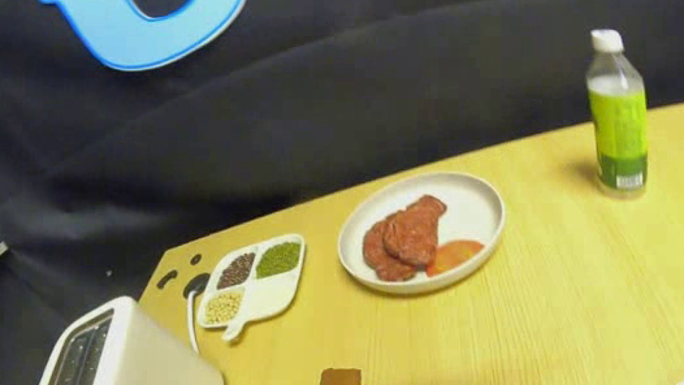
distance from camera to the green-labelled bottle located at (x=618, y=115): 36 cm
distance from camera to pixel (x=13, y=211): 72 cm
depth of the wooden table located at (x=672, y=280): 31 cm
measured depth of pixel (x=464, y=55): 59 cm
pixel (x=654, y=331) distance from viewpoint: 28 cm
